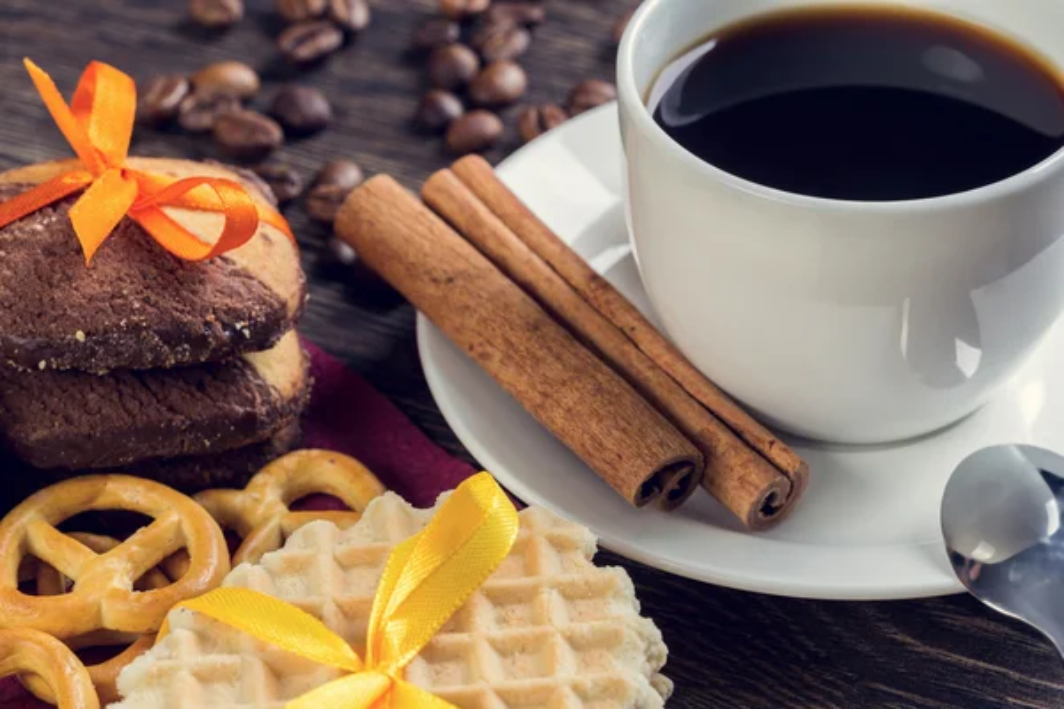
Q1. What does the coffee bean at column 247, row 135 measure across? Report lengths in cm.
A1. 0.9 cm

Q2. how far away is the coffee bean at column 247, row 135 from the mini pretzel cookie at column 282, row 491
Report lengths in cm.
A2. 9.7 cm

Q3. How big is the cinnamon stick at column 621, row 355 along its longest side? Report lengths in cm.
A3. 7.4 cm

